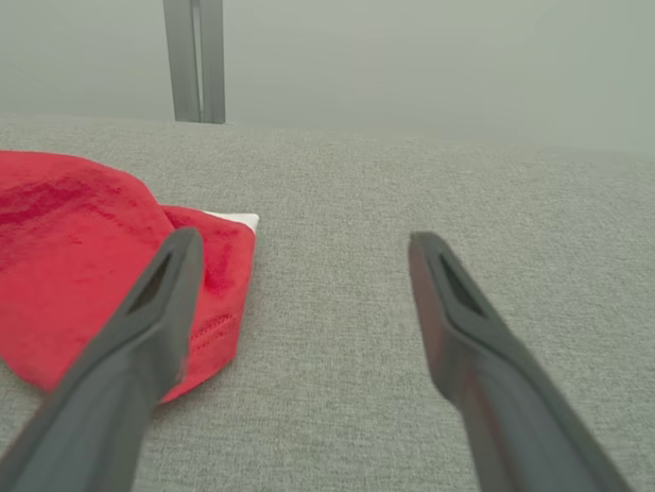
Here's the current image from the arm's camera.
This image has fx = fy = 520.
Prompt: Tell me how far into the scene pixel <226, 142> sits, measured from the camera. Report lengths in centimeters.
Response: 41.6

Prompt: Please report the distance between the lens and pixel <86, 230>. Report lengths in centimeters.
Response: 24.5

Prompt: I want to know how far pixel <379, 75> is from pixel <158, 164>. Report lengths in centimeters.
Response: 43.9

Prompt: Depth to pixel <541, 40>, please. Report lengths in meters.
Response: 0.700

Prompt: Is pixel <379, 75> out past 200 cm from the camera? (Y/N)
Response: N

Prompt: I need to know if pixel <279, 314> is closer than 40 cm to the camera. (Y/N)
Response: Y

